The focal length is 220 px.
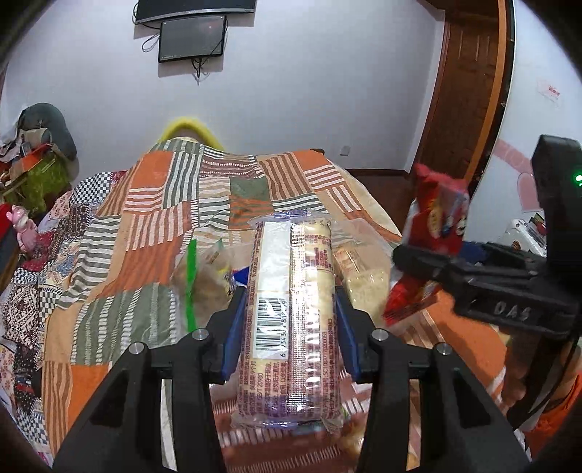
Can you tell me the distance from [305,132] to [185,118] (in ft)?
2.869

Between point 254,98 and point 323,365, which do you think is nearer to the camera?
point 323,365

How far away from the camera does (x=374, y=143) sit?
182.8 centimetres

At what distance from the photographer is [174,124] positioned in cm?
116.8

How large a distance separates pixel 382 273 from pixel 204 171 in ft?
1.984

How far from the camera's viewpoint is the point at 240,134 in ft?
4.592

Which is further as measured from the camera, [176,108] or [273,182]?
[176,108]

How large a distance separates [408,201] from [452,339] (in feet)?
5.978

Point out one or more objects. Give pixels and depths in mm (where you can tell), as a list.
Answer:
- green strip (191, 276): 169 mm
- wooden door (469, 84)
- patchwork bedspread (152, 233): 443 mm
- clear plastic bin (359, 250)

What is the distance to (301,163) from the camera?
0.688 metres

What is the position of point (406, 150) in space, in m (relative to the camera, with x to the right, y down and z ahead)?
(1.195, -0.892, 1.996)

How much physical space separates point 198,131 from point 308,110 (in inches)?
30.86

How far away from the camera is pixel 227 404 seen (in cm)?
17.2

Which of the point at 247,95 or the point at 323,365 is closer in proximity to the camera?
the point at 323,365

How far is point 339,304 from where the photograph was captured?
0.095 m

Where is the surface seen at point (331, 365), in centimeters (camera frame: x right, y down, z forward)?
(1.7, 5.5, 8.2)

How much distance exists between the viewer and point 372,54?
48.11 inches

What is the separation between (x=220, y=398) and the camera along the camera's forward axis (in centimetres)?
17.6
